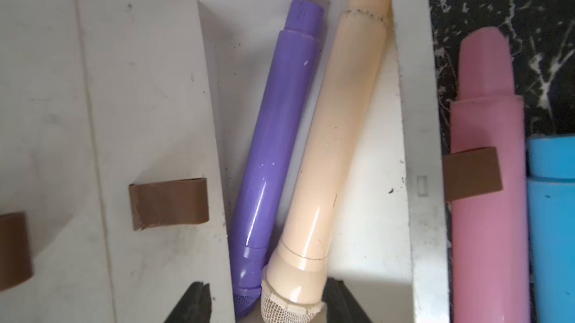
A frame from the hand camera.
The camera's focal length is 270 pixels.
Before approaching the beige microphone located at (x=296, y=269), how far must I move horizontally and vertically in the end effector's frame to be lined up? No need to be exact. 2 centimeters to the right; 7 centimeters down
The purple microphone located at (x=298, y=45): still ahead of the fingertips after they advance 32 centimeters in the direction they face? nope
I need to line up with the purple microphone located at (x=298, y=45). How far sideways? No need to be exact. 2 centimeters to the right
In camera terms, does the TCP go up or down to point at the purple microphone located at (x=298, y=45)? up
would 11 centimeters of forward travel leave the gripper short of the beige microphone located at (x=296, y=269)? nope
